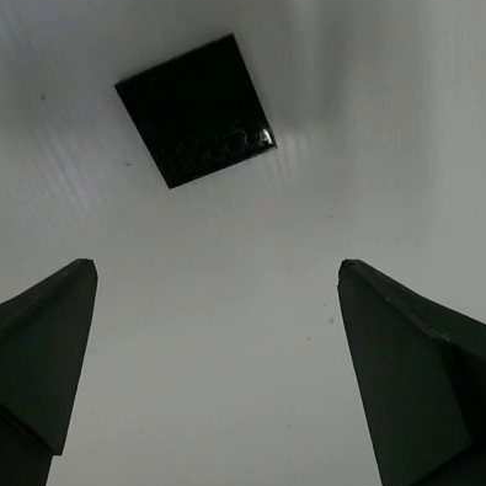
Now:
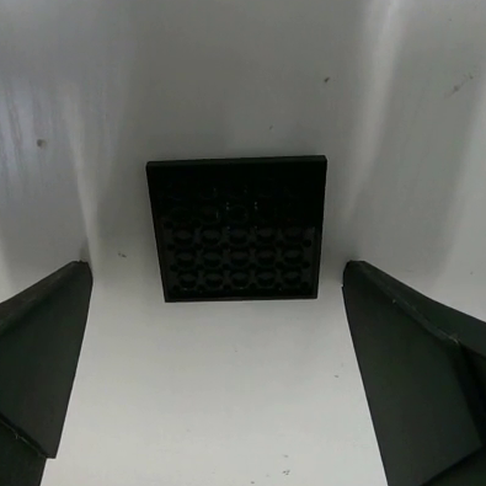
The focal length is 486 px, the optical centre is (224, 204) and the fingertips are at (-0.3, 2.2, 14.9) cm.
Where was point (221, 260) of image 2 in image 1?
[197, 144]
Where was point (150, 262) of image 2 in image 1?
[147, 162]
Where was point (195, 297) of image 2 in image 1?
[189, 178]
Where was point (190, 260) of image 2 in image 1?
[175, 151]
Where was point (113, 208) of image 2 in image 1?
[107, 129]
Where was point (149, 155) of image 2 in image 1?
[115, 80]
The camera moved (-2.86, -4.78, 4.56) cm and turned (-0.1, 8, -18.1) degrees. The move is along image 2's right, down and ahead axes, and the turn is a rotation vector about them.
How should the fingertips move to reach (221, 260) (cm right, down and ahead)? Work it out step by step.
Same point in image 1: (197, 144)
Lens distortion: small
Corrected for the turn = (197, 144) rotated by (0.1, -8, 18.1) degrees = (150, 126)
Disparity in y = 126 - 260 = -134 px
Pixels from centre = 126 - 204 = -78 px
Depth = (focal length * move down - pixels from centre * move ahead) / disparity = (486 * (-4.78) - (-78) * 4.56) / (-134) = (-2323.08 - (-355.68)) / (-134) = -1967.4 / (-134) = 14.7 cm
Right of the camera = (x - centre x) * depth / focal length = (221 - 224) * 14.7 / 486 = -0.1 cm
Down from the camera = (y - centre y) * depth / focal length = (260 - 204) * 14.7 / 486 = 1.7 cm
Offset = (right, down, depth) - fingertips = (-0.1, 1.7, 14.7) - (-0.3, 2.2, 14.9) = (0.2, -0.5, -0.2) cm
Between the fingers? yes
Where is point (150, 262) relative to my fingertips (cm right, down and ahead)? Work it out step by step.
Same point in image 1: (147, 162)
Lens distortion: small
Corrected for the turn = (147, 162) rotated by (0.1, -8, 18.1) degrees = (94, 126)
Disparity in y = 126 - 262 = -136 px
Pixels from centre = 126 - 204 = -78 px
Depth = (focal length * move down - pixels from centre * move ahead) / disparity = (486 * (-4.78) - (-78) * 4.56) / (-136) = (-2323.08 - (-355.68)) / (-136) = -1967.4 / (-136) = 14.5 cm
Right of the camera = (x - centre x) * depth / focal length = (150 - 224) * 14.5 / 486 = -2.2 cm
Down from the camera = (y - centre y) * depth / focal length = (262 - 204) * 14.5 / 486 = 1.7 cm
Offset = (right, down, depth) - fingertips = (-2.2, 1.7, 14.5) - (-0.3, 2.2, 14.9) = (-1.9, -0.5, -0.4) cm
Between the fingers? yes
